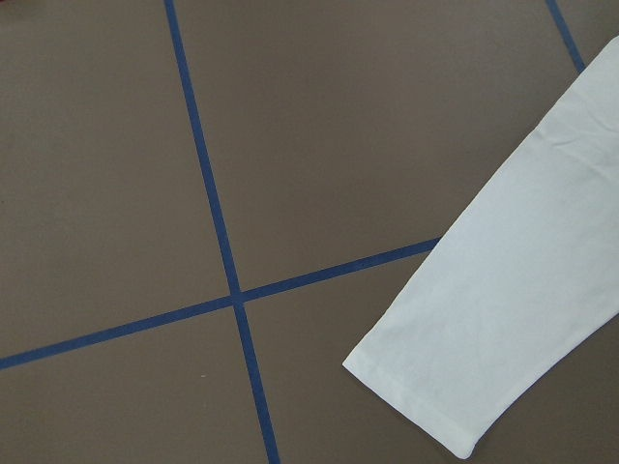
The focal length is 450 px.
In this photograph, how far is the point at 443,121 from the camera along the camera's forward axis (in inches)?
18.00

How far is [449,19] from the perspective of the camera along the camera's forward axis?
483mm

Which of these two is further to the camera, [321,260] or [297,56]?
[297,56]

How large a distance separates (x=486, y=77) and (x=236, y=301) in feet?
1.118

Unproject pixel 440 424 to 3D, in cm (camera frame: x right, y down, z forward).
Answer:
(11.4, 16.6, 39.2)

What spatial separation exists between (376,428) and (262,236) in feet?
0.666

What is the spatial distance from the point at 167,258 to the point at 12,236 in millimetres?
161

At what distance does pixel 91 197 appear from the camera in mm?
453

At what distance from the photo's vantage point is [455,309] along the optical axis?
0.414 metres

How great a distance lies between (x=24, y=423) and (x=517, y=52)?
603mm

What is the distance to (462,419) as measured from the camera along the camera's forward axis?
393 millimetres

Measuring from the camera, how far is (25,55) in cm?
49.3

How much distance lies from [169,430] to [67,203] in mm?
244

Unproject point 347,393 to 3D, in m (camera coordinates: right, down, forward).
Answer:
(0.034, 0.143, 0.402)

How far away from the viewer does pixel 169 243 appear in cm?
44.0

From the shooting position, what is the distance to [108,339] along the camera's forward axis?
42.1 centimetres

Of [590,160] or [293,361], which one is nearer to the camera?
[293,361]

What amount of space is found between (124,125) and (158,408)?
28.5cm

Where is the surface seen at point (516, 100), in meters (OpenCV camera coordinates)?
(0.212, -0.138, 0.459)

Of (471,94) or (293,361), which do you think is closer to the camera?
(293,361)

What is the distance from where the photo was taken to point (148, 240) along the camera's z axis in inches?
17.36
